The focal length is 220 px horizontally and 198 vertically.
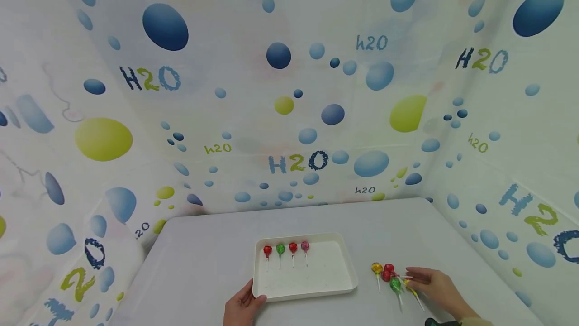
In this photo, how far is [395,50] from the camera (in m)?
0.53

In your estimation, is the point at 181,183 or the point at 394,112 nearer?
the point at 394,112

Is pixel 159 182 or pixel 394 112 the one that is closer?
pixel 394 112

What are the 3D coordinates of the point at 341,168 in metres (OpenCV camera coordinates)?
(0.162, 0.025, 0.761)

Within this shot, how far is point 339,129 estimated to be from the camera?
65.7 cm

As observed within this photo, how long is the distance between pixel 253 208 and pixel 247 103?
18.60 inches

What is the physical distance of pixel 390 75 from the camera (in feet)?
1.88

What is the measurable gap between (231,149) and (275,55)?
32.1 cm

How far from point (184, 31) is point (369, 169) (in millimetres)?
678

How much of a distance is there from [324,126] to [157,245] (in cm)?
67.3

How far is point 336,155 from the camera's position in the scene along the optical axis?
72.2 centimetres

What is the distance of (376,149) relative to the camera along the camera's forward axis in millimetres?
722

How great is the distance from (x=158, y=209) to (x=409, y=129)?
0.88 metres

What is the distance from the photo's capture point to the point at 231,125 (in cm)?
61.1

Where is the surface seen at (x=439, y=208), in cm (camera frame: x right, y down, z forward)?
(56.1, 20.2, 84.8)

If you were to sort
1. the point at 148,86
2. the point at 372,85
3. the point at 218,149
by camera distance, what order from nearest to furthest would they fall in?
the point at 148,86 < the point at 372,85 < the point at 218,149

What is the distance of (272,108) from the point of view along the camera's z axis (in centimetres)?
59.4

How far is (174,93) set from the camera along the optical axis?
0.53 m

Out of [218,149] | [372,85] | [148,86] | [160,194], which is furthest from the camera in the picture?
[160,194]

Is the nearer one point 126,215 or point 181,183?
point 126,215

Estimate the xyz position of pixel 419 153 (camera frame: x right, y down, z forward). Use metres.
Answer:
(0.458, -0.034, 0.802)

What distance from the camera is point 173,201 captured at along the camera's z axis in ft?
2.57

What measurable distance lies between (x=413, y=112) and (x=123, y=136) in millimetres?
819
